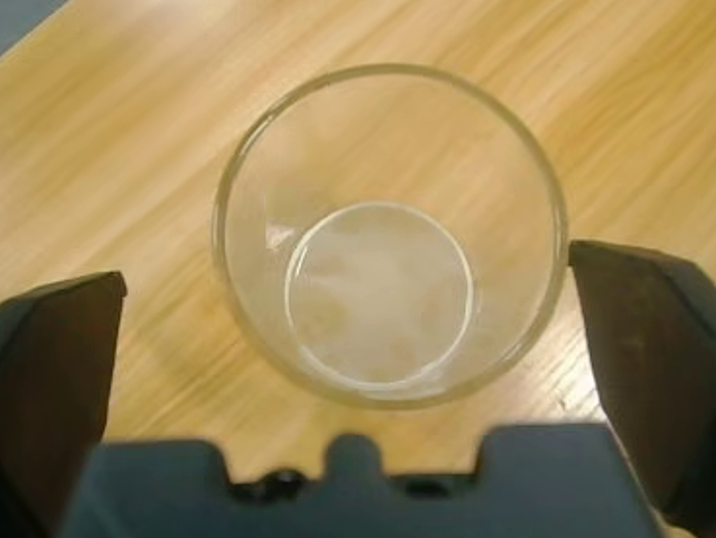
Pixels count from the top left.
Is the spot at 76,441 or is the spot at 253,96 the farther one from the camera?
The spot at 253,96
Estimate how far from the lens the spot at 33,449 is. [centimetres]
Around 8.1 centimeters
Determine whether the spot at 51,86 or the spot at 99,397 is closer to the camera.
The spot at 99,397
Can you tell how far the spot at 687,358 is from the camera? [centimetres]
Around 8.3 centimeters
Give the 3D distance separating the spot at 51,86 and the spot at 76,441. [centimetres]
Around 16.1 centimeters
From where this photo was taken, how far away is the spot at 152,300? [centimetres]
Around 19.2 centimeters
